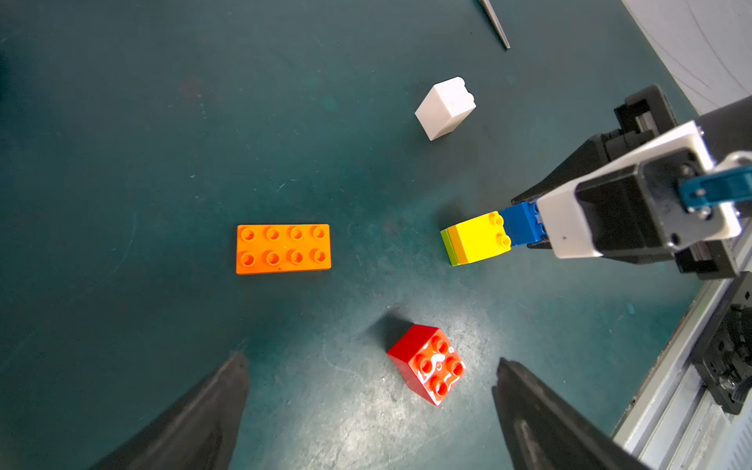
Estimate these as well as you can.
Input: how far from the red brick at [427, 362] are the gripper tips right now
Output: 8 cm.
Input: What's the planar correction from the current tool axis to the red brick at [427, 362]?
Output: 3 cm to the right and 6 cm down.
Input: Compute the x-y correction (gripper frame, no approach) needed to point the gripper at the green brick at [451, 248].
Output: 7 cm to the right and 3 cm down.
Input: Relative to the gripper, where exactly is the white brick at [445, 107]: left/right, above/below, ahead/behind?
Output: 6 cm to the right, 7 cm up and 19 cm forward.
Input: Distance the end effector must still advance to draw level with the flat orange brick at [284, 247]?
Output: 10 cm.
